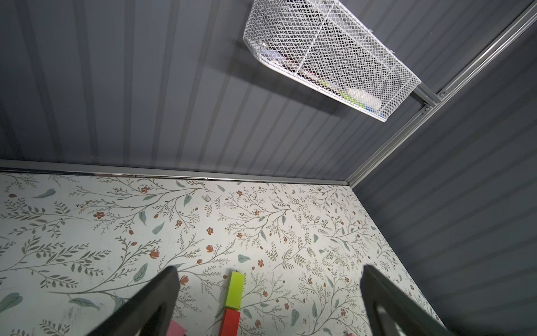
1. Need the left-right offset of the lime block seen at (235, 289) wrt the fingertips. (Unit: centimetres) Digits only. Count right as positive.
-6.5
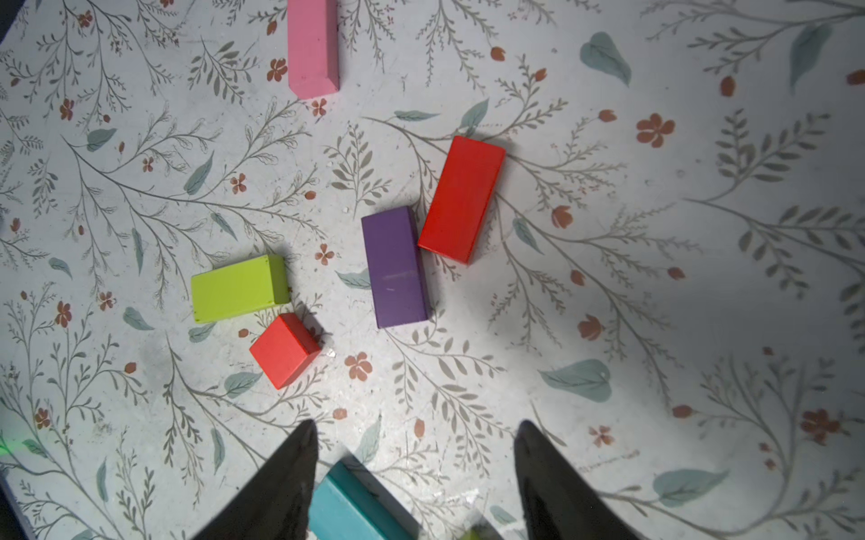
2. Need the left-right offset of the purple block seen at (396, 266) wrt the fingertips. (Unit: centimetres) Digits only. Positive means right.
-1.4
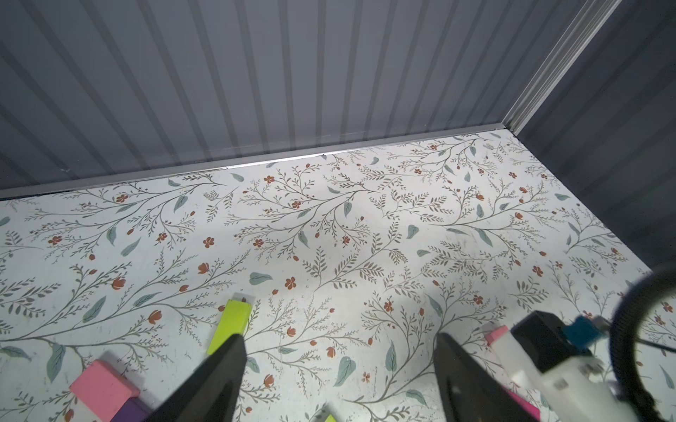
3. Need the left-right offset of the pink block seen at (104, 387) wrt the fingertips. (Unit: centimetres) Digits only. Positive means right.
-24.3
